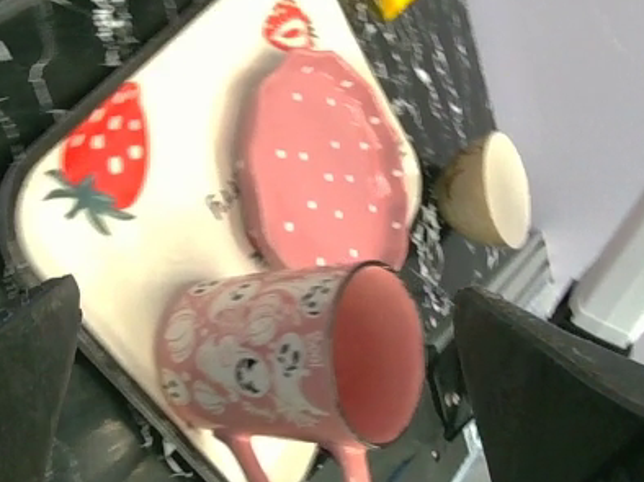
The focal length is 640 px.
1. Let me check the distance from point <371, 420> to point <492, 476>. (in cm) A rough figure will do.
19 cm
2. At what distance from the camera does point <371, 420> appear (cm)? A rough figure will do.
31 cm
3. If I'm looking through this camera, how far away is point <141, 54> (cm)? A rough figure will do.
35 cm
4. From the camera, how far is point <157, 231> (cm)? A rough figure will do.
36 cm
